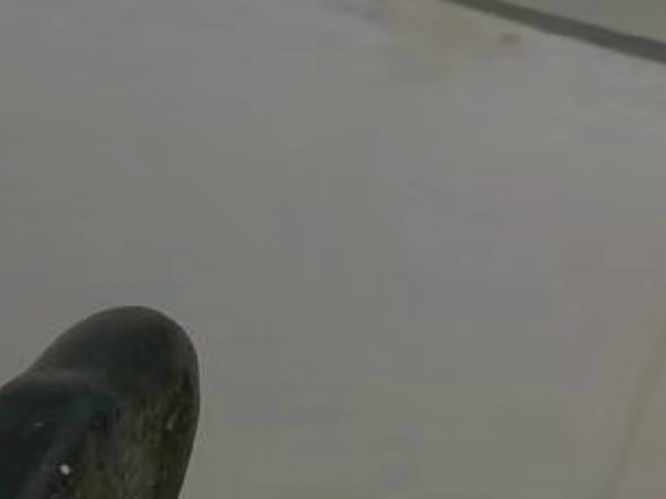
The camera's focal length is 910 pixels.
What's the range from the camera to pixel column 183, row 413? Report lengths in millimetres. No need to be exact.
98 millimetres
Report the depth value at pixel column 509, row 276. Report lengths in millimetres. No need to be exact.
584 millimetres
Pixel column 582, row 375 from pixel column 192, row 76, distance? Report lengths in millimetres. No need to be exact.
335 millimetres
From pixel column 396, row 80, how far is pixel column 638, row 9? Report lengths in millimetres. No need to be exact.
147 millimetres
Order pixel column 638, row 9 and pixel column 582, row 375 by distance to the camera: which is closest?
pixel column 638, row 9
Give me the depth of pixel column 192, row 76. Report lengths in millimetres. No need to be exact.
510 millimetres
